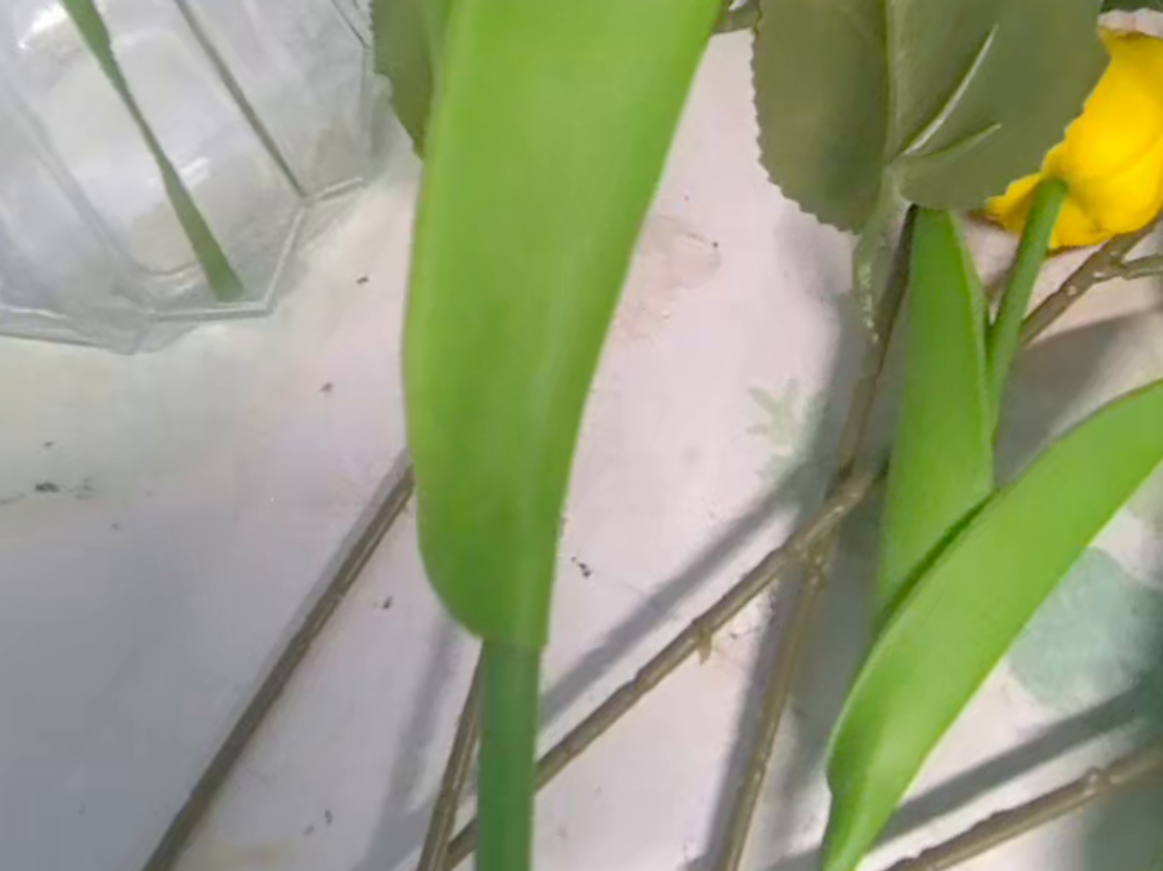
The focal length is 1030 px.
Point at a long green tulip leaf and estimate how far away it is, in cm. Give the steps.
Position in the image: (971, 604)
Edges: (832, 793), (1147, 385)
Size in the image = √((1147 − 832)² + (793 − 385)²) = 515 px
True size ≈ 8.6 cm
Depth = focal length × true size ÷ size in the image = 1030 × 8.6 ÷ 515 = 17.2 cm
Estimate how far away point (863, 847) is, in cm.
17.1
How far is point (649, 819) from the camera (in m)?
0.185
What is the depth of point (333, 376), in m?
0.212
